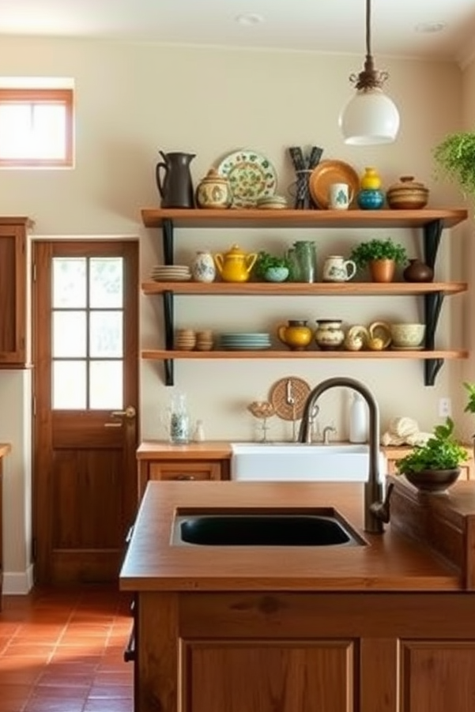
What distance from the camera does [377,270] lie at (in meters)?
5.39

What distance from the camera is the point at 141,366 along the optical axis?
5570mm

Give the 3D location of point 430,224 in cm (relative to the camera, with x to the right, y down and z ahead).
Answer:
(105, -72, 552)

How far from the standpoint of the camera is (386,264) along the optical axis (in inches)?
211

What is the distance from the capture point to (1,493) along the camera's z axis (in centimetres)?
537

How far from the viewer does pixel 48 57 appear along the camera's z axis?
558cm

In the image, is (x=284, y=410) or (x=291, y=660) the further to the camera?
(x=284, y=410)

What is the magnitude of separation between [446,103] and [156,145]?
1.64m

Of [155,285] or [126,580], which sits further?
[155,285]

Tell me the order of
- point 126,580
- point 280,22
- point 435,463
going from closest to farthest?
point 126,580 < point 435,463 < point 280,22

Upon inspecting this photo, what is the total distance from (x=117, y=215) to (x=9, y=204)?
610 mm

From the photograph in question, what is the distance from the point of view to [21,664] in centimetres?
422

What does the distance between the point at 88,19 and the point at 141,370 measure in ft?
6.17

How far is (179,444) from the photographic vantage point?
209 inches

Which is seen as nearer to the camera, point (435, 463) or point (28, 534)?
point (435, 463)

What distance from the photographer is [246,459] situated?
4904 millimetres

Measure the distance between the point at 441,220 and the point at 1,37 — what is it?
263 centimetres

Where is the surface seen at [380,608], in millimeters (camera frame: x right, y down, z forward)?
(317, 560, 2163)

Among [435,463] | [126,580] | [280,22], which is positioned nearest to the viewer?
[126,580]

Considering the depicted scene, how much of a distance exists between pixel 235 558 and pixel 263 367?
133 inches

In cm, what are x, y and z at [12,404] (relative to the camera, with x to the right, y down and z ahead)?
(-127, 28, 547)

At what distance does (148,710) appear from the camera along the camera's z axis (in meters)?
2.11

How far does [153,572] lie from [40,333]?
3755 mm
